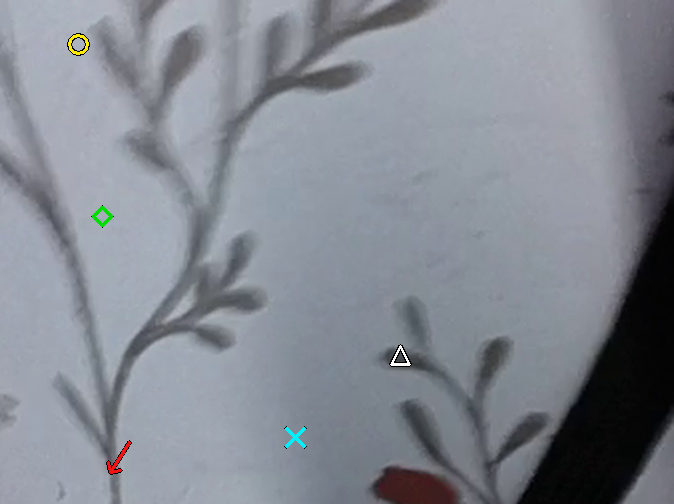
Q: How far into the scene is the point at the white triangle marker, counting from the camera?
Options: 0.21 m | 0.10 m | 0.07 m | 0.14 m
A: 0.07 m
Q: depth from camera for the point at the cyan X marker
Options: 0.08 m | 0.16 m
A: 0.08 m
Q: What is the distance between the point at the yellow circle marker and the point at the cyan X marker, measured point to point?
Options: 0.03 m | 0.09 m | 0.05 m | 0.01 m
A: 0.05 m
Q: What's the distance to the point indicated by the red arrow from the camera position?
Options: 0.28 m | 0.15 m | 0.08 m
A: 0.08 m
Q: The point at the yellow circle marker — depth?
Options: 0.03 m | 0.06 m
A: 0.06 m
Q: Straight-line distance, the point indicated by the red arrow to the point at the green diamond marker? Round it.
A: 0.03 m
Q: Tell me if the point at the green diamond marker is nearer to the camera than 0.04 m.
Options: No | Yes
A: No
